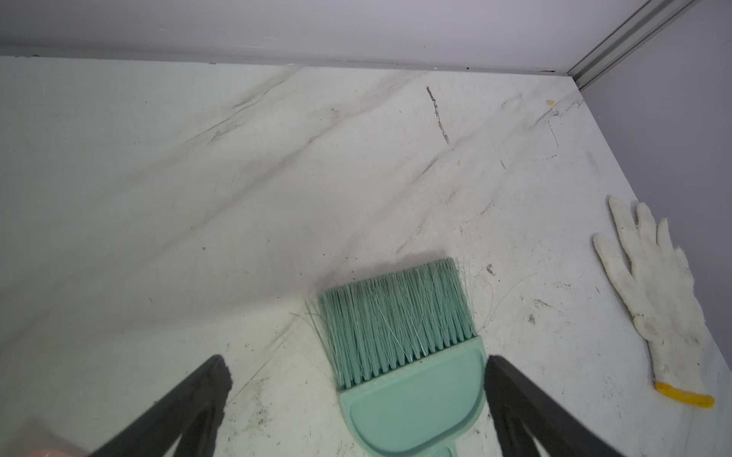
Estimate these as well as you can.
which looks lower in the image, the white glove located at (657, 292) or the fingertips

In the image, the fingertips appear lower than the white glove located at (657, 292).

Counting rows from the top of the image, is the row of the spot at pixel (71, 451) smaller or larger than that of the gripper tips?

The row number is larger for the spot at pixel (71, 451).

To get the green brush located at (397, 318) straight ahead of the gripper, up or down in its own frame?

In the end effector's frame, the vertical direction toward the green brush located at (397, 318) is down.

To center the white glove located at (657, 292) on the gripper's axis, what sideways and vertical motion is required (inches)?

To center the white glove located at (657, 292) on the tool axis, the gripper moves 13.1 inches to the right and 4.0 inches down.

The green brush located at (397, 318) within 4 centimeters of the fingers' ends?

no

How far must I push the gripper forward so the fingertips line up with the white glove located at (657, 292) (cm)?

15.8 centimeters from the fingertips.

